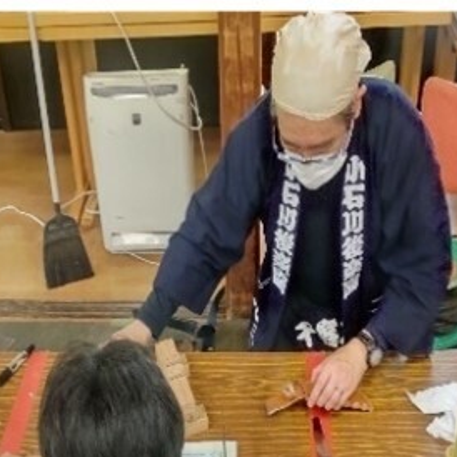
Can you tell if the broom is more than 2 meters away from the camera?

Yes

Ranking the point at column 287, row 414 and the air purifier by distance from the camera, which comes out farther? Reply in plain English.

Of the point at column 287, row 414 and the air purifier, the one sitting further away is the air purifier.

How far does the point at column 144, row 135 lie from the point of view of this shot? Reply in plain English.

The point at column 144, row 135 lies at roughly 3.35 meters from the camera.

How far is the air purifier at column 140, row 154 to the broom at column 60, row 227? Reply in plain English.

A string stretched from the air purifier at column 140, row 154 to the broom at column 60, row 227 would measure 0.35 meters.

